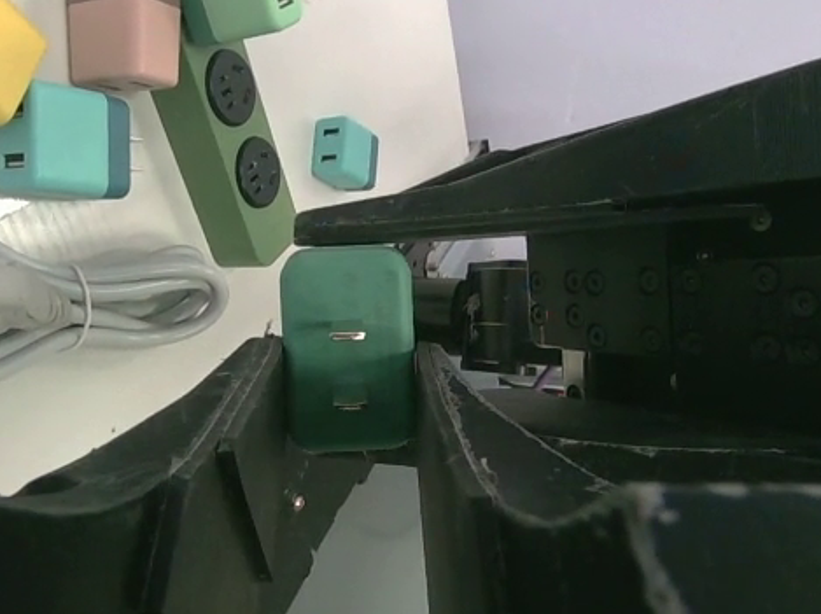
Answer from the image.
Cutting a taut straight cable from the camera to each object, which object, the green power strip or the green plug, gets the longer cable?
The green power strip.
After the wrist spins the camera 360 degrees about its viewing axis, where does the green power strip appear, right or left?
Left.
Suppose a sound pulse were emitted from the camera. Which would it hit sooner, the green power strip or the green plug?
The green plug.
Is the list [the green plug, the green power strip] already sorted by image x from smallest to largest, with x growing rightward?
No.
